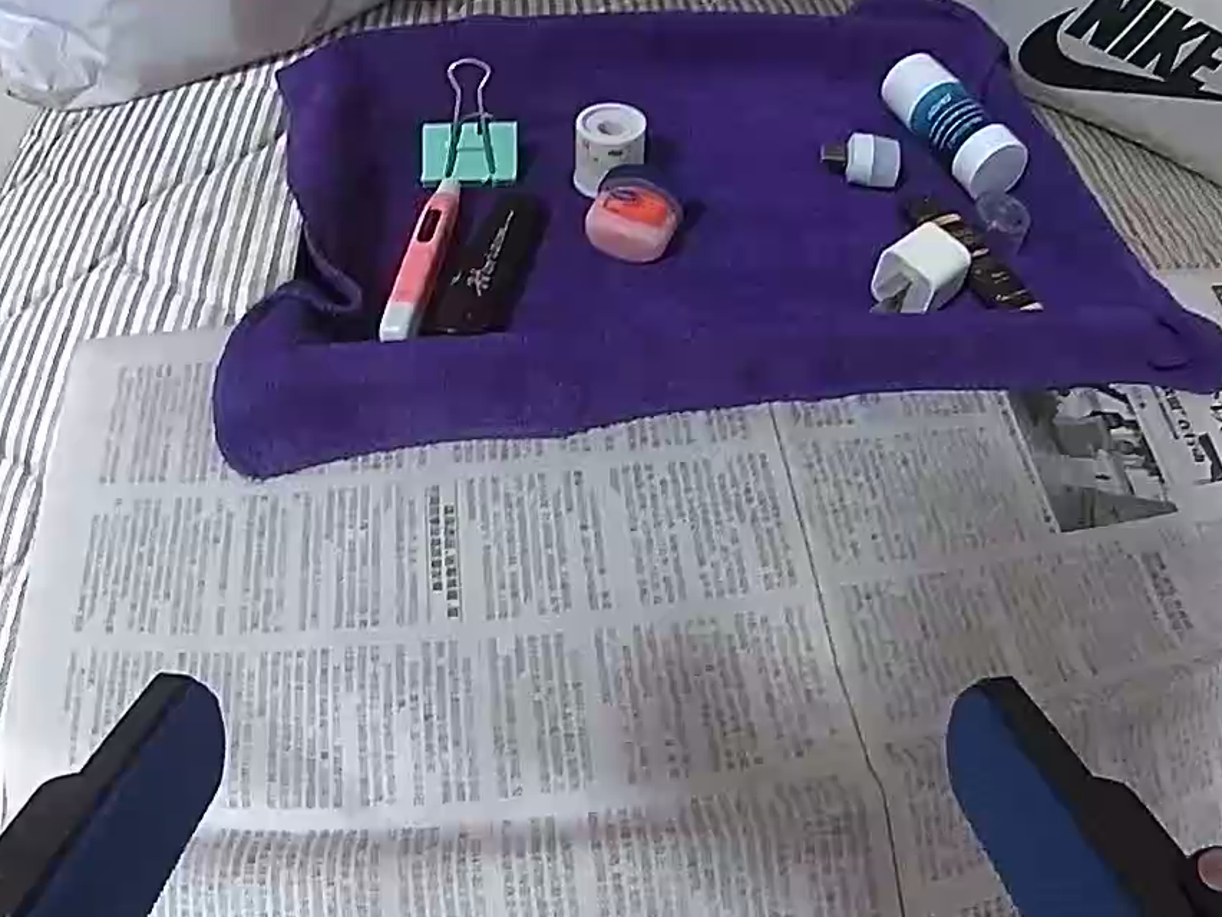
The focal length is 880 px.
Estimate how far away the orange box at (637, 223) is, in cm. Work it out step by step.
True span ~ 3.5 cm
Edges: (592, 201), (672, 240)
Apparent span = sqrt((672 - 592)**2 + (240 - 201)**2) = 89 px
Depth = focal length * true span / apparent span = 880 * 3.5 / 89 = 34.6 cm
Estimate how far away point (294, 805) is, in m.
0.229
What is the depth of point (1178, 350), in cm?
30.4
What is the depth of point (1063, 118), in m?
0.430
